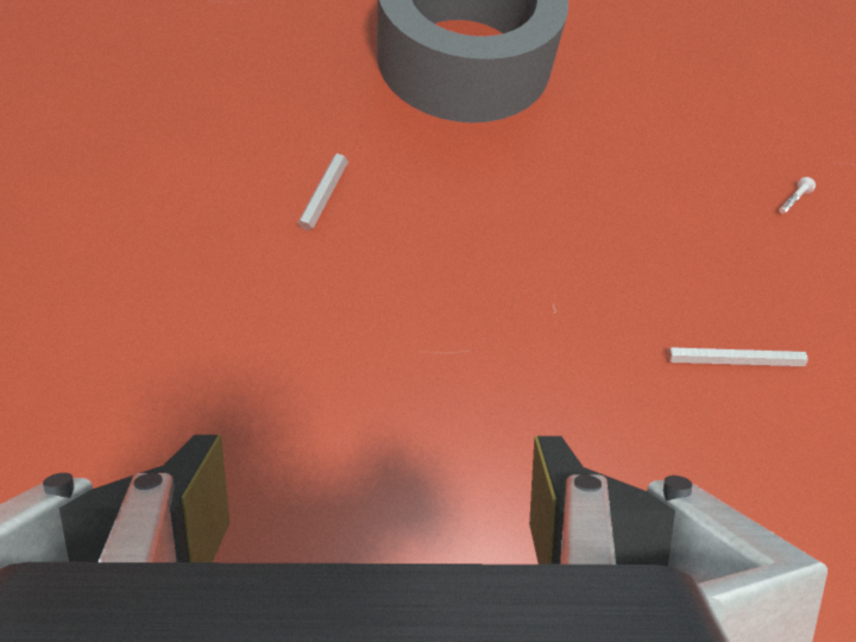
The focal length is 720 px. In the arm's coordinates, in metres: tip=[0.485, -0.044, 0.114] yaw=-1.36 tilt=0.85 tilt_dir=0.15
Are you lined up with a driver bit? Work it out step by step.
Driver bit: pixel (322, 193)
Spot straight below the gripper: (372, 607)
Offset right in the image ≈ -0.037 m
Offset up in the image ≈ 0.210 m
Image right, in the arm's axes = (cos(yaw), sin(yaw)) = (cos(-1.36), sin(-1.36)) = (0.209, -0.978)
Image up, in the arm's axes = (-sin(yaw), cos(yaw)) = (0.978, 0.209)
Move = offset right × image right + offset up × image up = -0.037 × (0.209, -0.978) + 0.210 × (0.978, 0.209) = (0.198, 0.080) m
Goal = tip + move = (0.485, -0.044) + (0.198, 0.080) = (0.683, 0.036) m
Distance to move = √(0.198² + 0.080²) = 0.214 m
Lined up (within 0.02 m)? 0.214 ≥ 0.02, so no
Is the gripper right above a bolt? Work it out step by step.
Bolt: pixel (803, 188)
Spot straight below the gripper: (372, 607)
Offset right in the image ≈ 0.241 m
Offset up in the image ≈ 0.235 m
Image right, in the arm's axes = (cos(yaw), sin(yaw)) = (cos(-1.36), sin(-1.36)) = (0.209, -0.978)
Image up, in the arm's axes = (-sin(yaw), cos(yaw)) = (0.978, 0.209)
Move = offset right × image right + offset up × image up = 0.241 × (0.209, -0.978) + 0.235 × (0.978, 0.209) = (0.280, -0.187) m
Goal = tip + move = (0.485, -0.044) + (0.280, -0.187) = (0.765, -0.231) m
Distance to move = √(0.280² + (-0.187)²) = 0.337 m
Lined up (within 0.02 m)? 0.337 ≥ 0.02, so no
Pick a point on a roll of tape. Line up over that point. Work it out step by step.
Roll of tape: pixel (469, 63)
Spot straight below the gripper: (372, 607)
Offset right in the image ≈ 0.040 m
Offset up in the image ≈ 0.278 m
Image right, in the arm's axes = (cos(yaw), sin(yaw)) = (cos(-1.36), sin(-1.36)) = (0.209, -0.978)
Image up, in the arm's axes = (-sin(yaw), cos(yaw)) = (0.978, 0.209)
Move = offset right × image right + offset up × image up = 0.040 × (0.209, -0.978) + 0.278 × (0.978, 0.209) = (0.280, 0.019) m
Goal = tip + move = (0.485, -0.044) + (0.280, 0.019) = (0.765, -0.025) m
Distance to move = √(0.280² + 0.019²) = 0.281 m
Lined up to begin with (within 0.02 m)? 0.281 ≥ 0.02, so no
